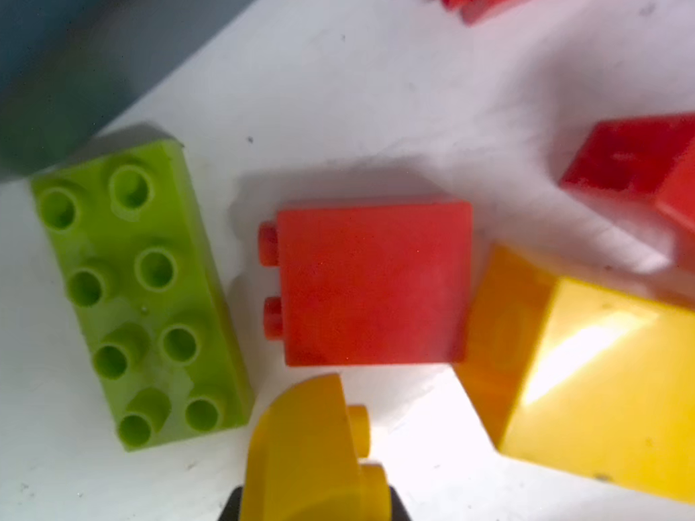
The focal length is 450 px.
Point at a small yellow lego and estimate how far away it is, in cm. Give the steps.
Pixel: (612, 383)
Edges: (583, 475), (635, 295)
Apparent span = sqrt((635 - 583)^2 + (475 - 295)^2) = 187 px
Physical span: about 3.2 cm
Distance from the camera = focal length * physical span / apparent span = 450 * 3.2 / 187 = 7.7 cm
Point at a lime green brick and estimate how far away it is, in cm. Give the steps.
Pixel: (119, 204)
Edges: (102, 157), (185, 438)
Apparent span = sqrt((185 - 102)^2 + (438 - 157)^2) = 293 px
Physical span: about 6.2 cm
Distance from the camera = focal length * physical span / apparent span = 450 * 6.2 / 293 = 9.5 cm
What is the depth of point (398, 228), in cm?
8.9
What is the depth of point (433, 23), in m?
0.093
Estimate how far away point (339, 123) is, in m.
0.099
